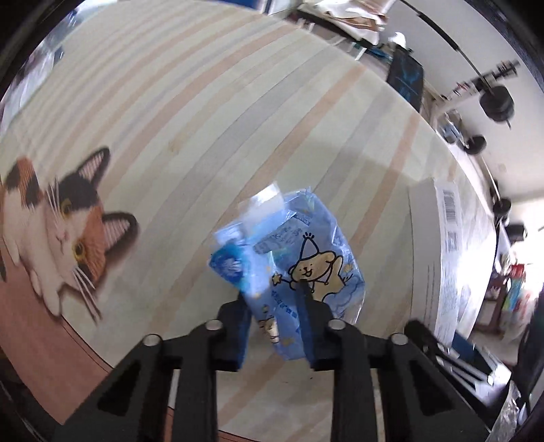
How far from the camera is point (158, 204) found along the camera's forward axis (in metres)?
0.145

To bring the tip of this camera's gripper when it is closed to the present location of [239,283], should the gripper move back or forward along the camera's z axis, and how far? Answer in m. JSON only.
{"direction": "back", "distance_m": 0.024}

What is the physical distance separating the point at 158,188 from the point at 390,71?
151.7 cm

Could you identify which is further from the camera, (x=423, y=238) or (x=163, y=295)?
(x=423, y=238)

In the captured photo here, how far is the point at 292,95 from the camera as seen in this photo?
17.2cm

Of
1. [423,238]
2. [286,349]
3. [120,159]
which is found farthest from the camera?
[423,238]

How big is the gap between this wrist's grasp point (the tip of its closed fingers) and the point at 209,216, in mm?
69

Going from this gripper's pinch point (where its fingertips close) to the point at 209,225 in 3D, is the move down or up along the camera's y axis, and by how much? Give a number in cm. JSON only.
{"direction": "up", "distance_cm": 3.9}

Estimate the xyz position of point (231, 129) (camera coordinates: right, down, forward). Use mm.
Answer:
(-35, -85, 159)

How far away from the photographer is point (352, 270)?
12.5 cm

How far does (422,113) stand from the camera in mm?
1138

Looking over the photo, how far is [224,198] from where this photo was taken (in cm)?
15.5

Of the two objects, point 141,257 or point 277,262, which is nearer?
point 277,262

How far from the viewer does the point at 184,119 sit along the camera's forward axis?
5.99 inches

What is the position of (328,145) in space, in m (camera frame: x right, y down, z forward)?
(0.052, -0.077, 0.175)

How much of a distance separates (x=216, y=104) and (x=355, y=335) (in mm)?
196

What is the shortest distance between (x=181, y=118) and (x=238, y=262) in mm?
139

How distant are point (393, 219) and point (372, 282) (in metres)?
0.067

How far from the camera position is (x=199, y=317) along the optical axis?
146 mm

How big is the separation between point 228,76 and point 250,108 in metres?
0.049

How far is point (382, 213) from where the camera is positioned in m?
0.182

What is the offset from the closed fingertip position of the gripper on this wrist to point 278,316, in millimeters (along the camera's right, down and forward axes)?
(4, 14, -20)

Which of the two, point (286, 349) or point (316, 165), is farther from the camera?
point (316, 165)

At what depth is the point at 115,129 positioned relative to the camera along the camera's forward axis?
0.139 metres

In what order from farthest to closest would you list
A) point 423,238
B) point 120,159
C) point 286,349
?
point 423,238 > point 120,159 > point 286,349

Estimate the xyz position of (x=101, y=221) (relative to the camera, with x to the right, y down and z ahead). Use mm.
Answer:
(-145, -7, 132)

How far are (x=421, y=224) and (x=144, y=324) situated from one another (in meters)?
0.276
